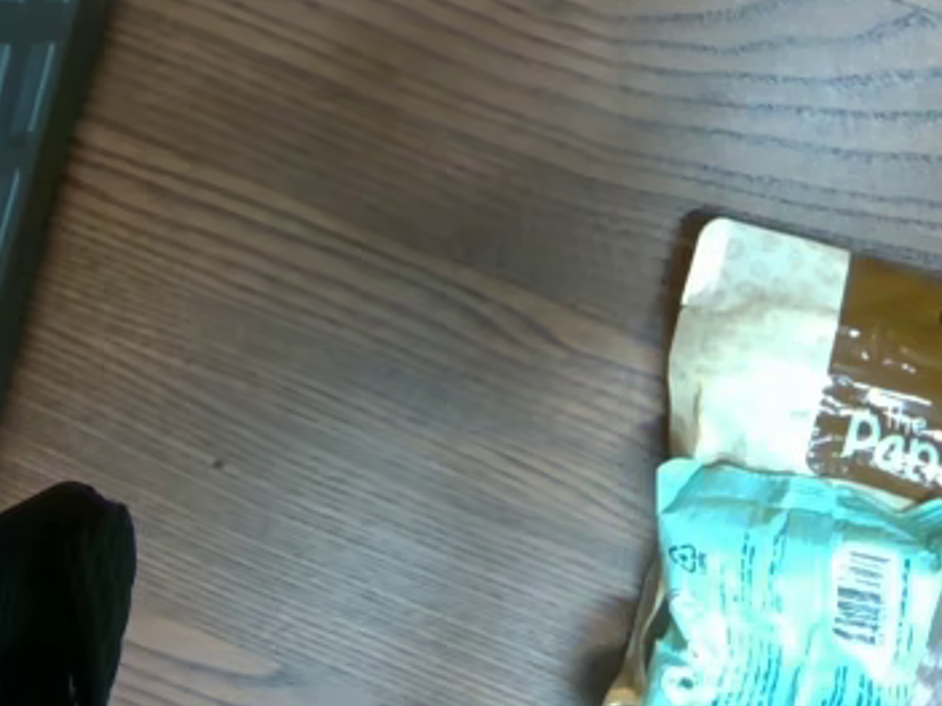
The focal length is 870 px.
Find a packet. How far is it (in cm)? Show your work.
Location: (804, 565)
Endpoints: (670, 584), (935, 596)
Apparent size = √((935 − 670)² + (596 − 584)²) = 265 px
True size ≈ 7.1 cm
Distance = focal length × true size ÷ apparent size = 870 × 7.1 ÷ 265 = 23.3 cm
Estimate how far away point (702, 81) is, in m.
0.263
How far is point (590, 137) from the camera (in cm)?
26.8
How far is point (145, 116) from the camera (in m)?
0.276
